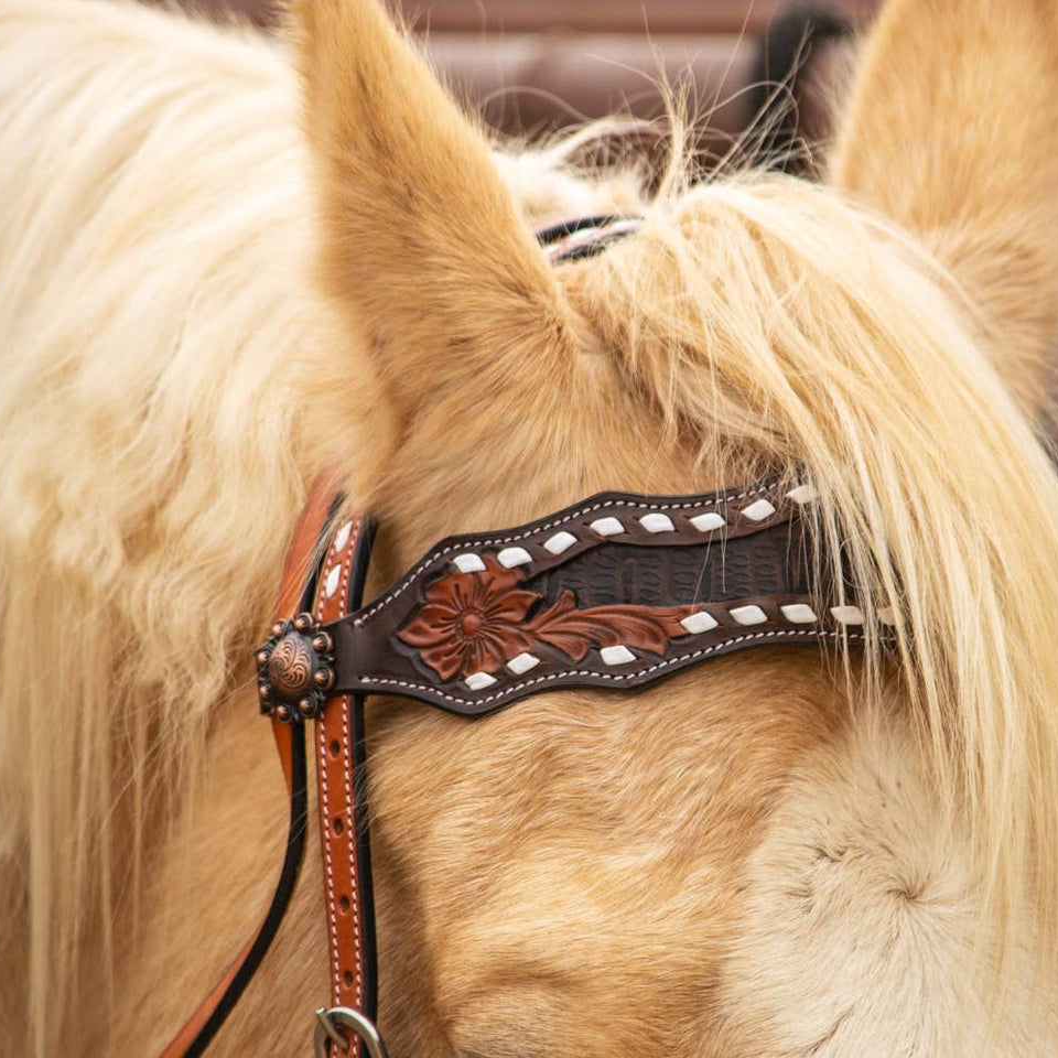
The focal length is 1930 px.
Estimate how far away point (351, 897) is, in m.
0.686
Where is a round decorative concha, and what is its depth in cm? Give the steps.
Position in the image: (294, 669)
Opposite edges: (289, 722), (301, 614)
Apparent size = sqrt((301 - 289)**2 + (722 - 614)**2) = 109 px
Physical size ~ 4.0 cm
Distance = focal length * physical size / apparent size = 1930 * 4.0 / 109 = 70.8 cm
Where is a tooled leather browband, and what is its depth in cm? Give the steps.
Position in the image: (570, 606)
Opposite edges: (260, 668), (805, 558)
Apparent size = sqrt((805 - 260)**2 + (668 - 558)**2) = 556 px
Physical size ~ 19.7 cm
Distance = focal length * physical size / apparent size = 1930 * 19.7 / 556 = 68.4 cm
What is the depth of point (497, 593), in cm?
68.4
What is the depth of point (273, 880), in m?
0.714
